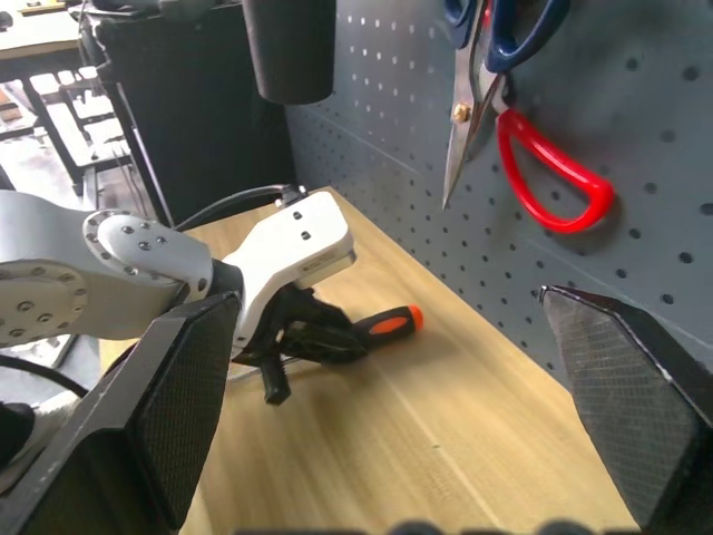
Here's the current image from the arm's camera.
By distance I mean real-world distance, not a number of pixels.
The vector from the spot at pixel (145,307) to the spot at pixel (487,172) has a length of 24.5 cm.
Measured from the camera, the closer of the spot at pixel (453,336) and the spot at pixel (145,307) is the spot at pixel (145,307).
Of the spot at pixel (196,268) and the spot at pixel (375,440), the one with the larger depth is the spot at pixel (375,440).
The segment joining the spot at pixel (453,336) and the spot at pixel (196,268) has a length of 22.9 cm.
